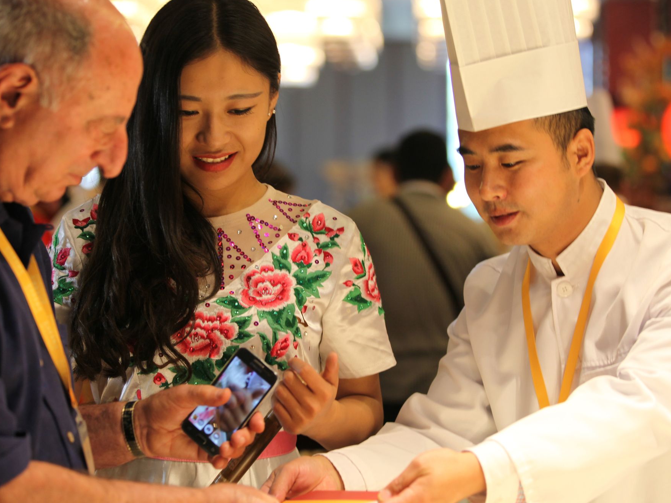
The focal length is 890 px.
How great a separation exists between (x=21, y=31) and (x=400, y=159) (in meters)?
2.74

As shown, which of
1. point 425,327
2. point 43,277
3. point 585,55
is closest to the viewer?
point 43,277

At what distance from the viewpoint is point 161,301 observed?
1548mm

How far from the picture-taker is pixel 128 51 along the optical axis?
3.79 feet

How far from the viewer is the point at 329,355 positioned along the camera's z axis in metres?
1.59

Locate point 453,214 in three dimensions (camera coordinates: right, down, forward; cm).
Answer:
(43, -14, 328)

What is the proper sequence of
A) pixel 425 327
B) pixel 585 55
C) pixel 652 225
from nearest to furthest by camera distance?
pixel 652 225 → pixel 425 327 → pixel 585 55

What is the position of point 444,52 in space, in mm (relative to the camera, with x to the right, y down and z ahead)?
(1359, -2487, 11106)

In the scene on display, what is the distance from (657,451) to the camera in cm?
137

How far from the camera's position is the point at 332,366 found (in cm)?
151

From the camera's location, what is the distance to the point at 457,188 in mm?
7228

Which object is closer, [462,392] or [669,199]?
[462,392]

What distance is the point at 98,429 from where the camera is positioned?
1484 mm

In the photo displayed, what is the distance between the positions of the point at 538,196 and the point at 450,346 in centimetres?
42

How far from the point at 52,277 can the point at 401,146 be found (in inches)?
94.4

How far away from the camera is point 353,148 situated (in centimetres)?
1319

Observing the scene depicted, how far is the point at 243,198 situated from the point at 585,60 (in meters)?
9.52

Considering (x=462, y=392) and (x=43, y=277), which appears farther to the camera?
(x=462, y=392)

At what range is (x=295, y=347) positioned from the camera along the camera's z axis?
159cm

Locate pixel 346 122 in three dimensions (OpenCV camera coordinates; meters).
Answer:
(0.16, -1.91, 13.19)

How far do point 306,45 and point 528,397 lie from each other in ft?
22.1

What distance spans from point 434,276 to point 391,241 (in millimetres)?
192
